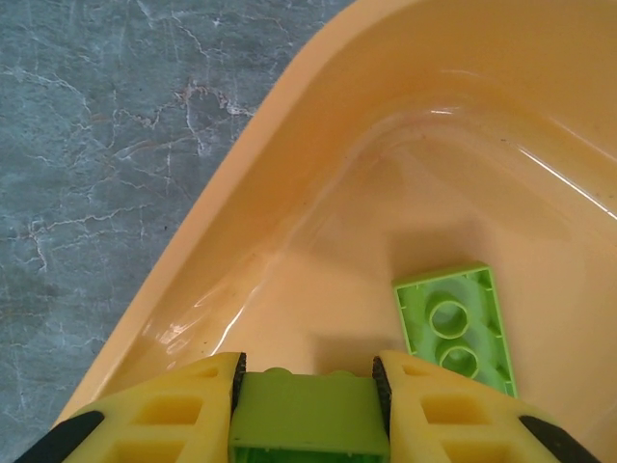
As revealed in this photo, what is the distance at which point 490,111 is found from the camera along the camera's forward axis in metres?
0.123

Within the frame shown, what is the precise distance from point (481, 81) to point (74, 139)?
0.154 meters

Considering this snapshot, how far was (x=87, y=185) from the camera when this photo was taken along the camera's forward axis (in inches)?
6.02

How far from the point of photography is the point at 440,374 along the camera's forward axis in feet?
0.256

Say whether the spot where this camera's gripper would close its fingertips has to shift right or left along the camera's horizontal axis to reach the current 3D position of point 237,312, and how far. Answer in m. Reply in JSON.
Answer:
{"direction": "left", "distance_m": 0.027}

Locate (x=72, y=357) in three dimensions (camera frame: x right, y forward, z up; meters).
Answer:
(-0.101, 0.164, -0.055)

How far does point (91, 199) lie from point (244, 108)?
0.241 feet

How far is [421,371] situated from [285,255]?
7.1 centimetres

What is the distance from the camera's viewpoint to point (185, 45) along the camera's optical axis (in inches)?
5.53

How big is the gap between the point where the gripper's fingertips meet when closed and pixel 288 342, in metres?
0.053

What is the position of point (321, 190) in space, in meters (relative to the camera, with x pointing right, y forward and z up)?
(0.006, 0.134, 0.015)

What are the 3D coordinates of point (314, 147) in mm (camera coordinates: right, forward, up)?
(4, 133, 30)

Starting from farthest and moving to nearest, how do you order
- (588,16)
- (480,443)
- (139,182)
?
(139,182) > (588,16) > (480,443)

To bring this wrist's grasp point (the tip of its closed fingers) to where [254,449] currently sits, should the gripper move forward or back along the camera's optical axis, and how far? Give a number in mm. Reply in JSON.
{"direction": "back", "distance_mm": 20}

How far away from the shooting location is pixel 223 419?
0.070 m

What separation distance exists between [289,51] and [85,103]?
84 millimetres

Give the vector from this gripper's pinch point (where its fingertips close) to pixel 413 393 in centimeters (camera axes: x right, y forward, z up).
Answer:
(1.9, -2.3, 0.5)

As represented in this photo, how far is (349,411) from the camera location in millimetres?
80

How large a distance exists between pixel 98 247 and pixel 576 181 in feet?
0.584

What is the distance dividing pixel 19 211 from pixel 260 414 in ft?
0.474

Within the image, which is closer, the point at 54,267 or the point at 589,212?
the point at 589,212

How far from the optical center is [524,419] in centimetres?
6.2

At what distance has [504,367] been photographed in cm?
12.7

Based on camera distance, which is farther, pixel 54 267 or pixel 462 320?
pixel 54 267

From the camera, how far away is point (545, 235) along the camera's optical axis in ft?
0.419

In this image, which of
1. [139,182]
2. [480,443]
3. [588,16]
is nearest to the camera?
[480,443]

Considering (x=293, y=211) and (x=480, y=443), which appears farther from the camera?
(x=293, y=211)
